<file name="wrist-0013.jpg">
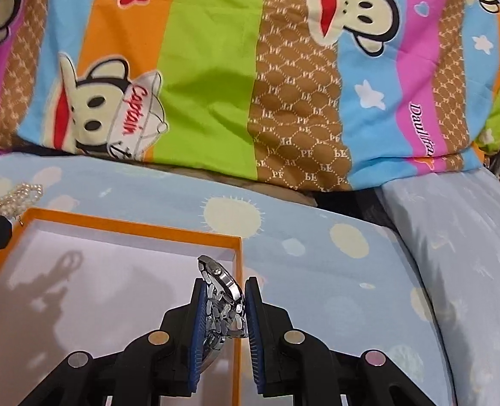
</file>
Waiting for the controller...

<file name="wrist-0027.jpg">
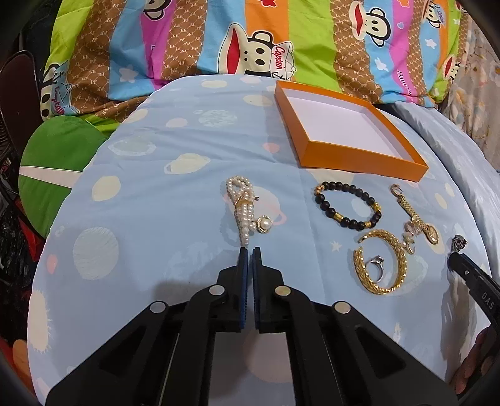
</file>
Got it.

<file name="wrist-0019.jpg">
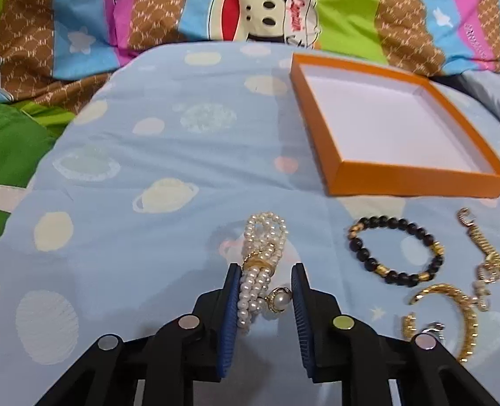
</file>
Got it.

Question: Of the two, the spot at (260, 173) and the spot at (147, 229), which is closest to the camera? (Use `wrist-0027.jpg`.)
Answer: the spot at (147, 229)

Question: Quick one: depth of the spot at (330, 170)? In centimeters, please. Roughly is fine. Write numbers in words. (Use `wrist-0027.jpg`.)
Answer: nineteen centimetres

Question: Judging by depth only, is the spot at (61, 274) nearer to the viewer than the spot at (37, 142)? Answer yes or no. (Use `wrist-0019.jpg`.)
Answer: yes

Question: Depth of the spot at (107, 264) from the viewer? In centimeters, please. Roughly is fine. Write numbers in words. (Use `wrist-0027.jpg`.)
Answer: eleven centimetres

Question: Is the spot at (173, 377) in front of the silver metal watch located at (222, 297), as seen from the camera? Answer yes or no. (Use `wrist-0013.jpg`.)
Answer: yes

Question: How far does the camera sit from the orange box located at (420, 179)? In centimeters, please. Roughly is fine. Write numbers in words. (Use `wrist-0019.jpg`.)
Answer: eighteen centimetres

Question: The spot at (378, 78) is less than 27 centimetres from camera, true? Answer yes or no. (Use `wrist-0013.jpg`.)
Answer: no

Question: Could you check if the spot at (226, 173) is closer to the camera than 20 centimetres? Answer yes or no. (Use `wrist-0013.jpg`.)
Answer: no

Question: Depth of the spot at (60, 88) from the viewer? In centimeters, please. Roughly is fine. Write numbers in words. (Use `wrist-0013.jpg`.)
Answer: thirty-one centimetres

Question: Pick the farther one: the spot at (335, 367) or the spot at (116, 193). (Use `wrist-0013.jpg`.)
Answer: the spot at (116, 193)

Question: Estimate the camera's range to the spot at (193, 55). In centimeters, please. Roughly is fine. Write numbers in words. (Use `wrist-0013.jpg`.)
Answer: thirty-four centimetres

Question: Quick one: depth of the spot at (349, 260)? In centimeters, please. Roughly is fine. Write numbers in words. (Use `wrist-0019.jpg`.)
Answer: sixteen centimetres

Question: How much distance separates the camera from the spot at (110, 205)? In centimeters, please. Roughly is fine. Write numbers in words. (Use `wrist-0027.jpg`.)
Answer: fourteen centimetres

